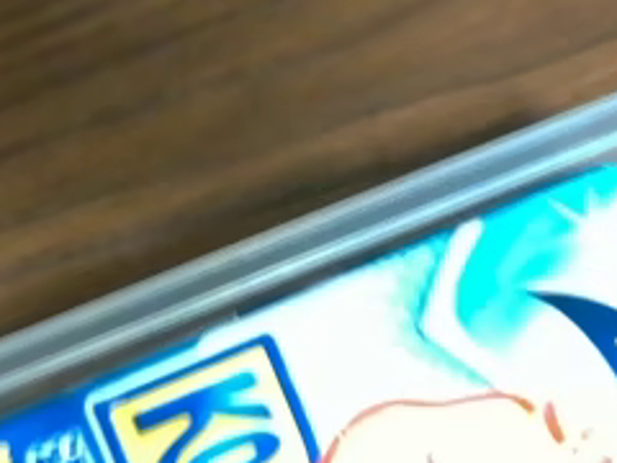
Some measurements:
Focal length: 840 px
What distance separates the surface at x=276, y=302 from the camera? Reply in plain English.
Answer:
The surface at x=276, y=302 sits 17.2 centimetres from the camera.
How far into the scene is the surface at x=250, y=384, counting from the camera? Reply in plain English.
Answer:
The camera sees the surface at x=250, y=384 at a depth of 17.1 centimetres.
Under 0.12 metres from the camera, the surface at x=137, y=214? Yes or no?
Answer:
no
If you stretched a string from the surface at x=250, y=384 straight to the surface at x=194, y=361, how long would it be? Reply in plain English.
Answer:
The direct distance between the surface at x=250, y=384 and the surface at x=194, y=361 works out to 1.2 centimetres.
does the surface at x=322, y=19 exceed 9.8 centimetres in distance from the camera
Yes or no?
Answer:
yes
